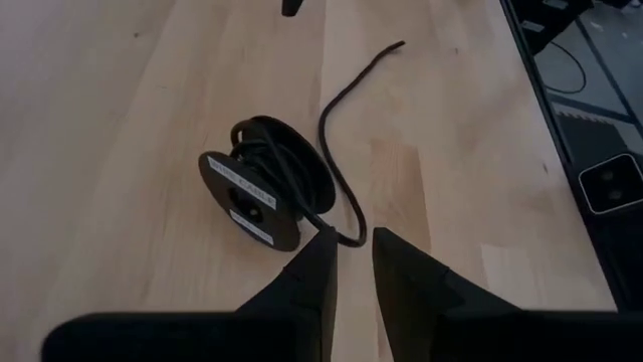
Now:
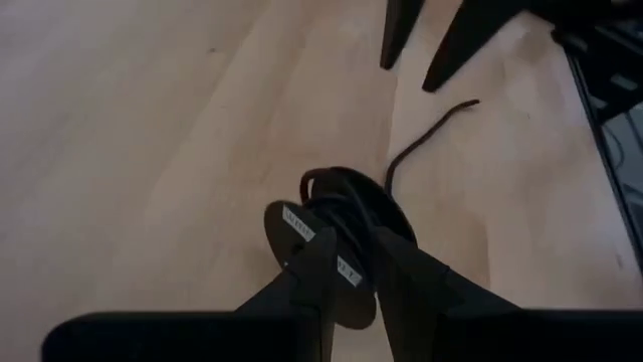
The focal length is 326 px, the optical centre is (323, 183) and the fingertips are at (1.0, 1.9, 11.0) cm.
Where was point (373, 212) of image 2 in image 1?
[291, 153]
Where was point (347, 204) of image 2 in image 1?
[266, 147]
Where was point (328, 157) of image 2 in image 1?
[263, 108]
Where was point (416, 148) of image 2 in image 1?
[347, 93]
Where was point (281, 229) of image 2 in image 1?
[213, 176]
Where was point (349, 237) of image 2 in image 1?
[267, 172]
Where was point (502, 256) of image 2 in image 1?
[436, 181]
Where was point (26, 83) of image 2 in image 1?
out of view
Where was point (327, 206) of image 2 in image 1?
[249, 151]
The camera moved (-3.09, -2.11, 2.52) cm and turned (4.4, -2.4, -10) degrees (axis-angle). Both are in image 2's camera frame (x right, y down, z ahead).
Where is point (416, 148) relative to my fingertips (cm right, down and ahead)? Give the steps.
Same point in image 1: (347, 93)
Lens distortion: small
Corrected for the turn = (347, 93) rotated by (-4.4, 2.4, 10) degrees = (373, 126)
Shift in x = 373 - 416 = -43 px
Pixels from centre = 373 - 323 = 50 px
Depth = (focal length * move right - pixels from centre * move ahead) / shift = (326 * (-3.09) - 50 * 2.52) / (-43) = (-1007.34 - 126) / (-43) = -1133.34 / (-43) = 26.4 cm
Right of the camera = (x - centre x) * depth / focal length = (416 - 323) * 26.4 / 326 = 7.5 cm
Down from the camera = (y - centre y) * depth / focal length = (148 - 183) * 26.4 / 326 = -2.8 cm
From the fingertips = (right, down, depth) - fingertips = (7.5, -2.8, 26.4) - (1.0, 1.9, 11.0) = (6.5, -4.7, 15.4) cm
Between the fingers? no
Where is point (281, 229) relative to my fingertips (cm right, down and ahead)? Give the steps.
Same point in image 1: (213, 176)
Lens distortion: small
Corrected for the turn = (213, 176) rotated by (-4.4, 2.4, 10) degrees = (229, 183)
Shift in x = 229 - 281 = -52 px
Pixels from centre = 229 - 323 = -94 px
Depth = (focal length * move right - pixels from centre * move ahead) / shift = (326 * (-3.09) - (-94) * 2.52) / (-52) = (-1007.34 - (-236.88)) / (-52) = -770.46 / (-52) = 14.8 cm
Right of the camera = (x - centre x) * depth / focal length = (281 - 323) * 14.8 / 326 = -1.9 cm
Down from the camera = (y - centre y) * depth / focal length = (229 - 183) * 14.8 / 326 = 2.1 cm
From the fingertips = (right, down, depth) - fingertips = (-1.9, 2.1, 14.8) - (1.0, 1.9, 11.0) = (-2.9, 0.2, 3.8) cm
Between the fingers? no
